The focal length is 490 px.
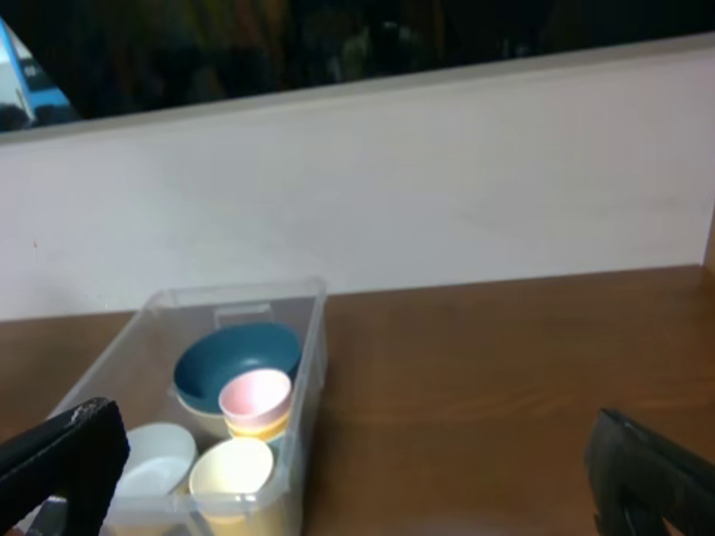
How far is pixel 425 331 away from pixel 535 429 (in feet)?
0.849

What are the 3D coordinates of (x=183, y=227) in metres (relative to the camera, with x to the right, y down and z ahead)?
(-0.332, -0.079, 0.918)

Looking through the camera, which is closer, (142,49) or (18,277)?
(142,49)

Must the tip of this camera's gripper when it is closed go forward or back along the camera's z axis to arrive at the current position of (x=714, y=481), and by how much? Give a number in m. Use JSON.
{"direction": "back", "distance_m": 0.029}

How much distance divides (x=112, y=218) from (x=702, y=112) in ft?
3.409

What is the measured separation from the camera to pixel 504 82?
76.2 cm

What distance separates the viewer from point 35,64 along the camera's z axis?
0.802m

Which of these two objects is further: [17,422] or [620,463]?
[17,422]

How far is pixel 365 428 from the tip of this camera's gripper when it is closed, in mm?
556

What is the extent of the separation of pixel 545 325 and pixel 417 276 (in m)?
0.254

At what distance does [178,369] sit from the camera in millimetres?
623

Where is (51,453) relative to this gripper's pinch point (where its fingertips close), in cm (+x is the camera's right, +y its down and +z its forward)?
(-4.7, -0.5, -2.0)

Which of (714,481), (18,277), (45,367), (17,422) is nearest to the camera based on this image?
(714,481)

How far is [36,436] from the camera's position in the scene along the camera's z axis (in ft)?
0.252

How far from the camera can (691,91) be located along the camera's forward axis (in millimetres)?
749

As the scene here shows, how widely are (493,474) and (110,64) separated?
843mm

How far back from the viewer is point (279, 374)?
21.15 inches

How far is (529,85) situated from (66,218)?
2.880ft

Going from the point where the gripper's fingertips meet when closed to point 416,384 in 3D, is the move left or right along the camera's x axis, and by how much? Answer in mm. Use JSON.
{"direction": "right", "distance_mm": 85}

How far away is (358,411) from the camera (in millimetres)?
651

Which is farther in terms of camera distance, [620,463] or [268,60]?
[268,60]

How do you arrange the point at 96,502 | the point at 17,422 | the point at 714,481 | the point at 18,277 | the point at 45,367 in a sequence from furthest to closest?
the point at 18,277 > the point at 45,367 > the point at 17,422 > the point at 96,502 > the point at 714,481

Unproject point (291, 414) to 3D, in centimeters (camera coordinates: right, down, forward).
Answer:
(-6.4, 14.1, 46.4)

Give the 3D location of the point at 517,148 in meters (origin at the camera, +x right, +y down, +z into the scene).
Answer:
(0.267, -0.200, 0.807)

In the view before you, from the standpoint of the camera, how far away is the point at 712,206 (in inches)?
32.51

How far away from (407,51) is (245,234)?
43.2cm

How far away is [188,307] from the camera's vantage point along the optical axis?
28.96 inches
